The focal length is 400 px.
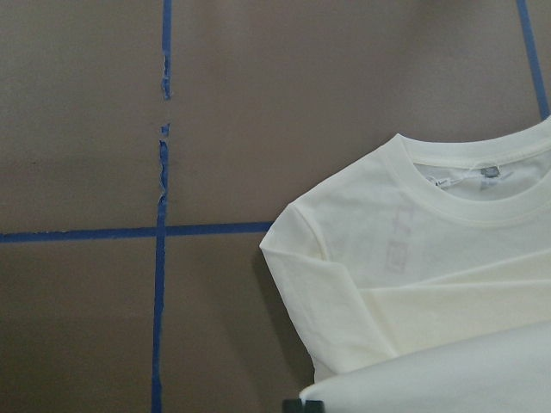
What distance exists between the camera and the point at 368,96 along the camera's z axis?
426 mm

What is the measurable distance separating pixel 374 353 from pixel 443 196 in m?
0.165

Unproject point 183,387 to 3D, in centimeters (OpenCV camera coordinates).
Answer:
(-8.7, 16.8, 37.6)

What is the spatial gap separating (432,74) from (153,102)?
0.995ft

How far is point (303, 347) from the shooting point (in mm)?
379

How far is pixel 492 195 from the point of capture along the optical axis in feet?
1.285

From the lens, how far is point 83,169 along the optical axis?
16.93 inches

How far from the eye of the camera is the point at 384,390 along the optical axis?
0.645 ft

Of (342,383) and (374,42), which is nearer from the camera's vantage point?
(342,383)

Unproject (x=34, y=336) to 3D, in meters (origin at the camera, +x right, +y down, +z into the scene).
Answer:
(-0.240, 0.127, 0.395)

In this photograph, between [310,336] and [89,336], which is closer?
[310,336]

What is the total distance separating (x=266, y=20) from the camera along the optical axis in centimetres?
45.5

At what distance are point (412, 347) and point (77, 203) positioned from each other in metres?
0.363

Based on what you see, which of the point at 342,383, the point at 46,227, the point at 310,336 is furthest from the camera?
the point at 46,227

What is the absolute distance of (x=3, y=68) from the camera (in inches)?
18.25

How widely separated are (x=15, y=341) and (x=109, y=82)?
0.289 meters

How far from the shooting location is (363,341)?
0.355 m

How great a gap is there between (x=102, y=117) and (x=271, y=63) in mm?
195

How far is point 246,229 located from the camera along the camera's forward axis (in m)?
0.406

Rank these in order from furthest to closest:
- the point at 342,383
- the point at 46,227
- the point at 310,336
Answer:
the point at 46,227 > the point at 310,336 > the point at 342,383

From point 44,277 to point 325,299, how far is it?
0.935 feet

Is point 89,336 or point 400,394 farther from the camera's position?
point 89,336

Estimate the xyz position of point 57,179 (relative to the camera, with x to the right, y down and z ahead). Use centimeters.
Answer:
(-23.5, -3.2, 42.9)
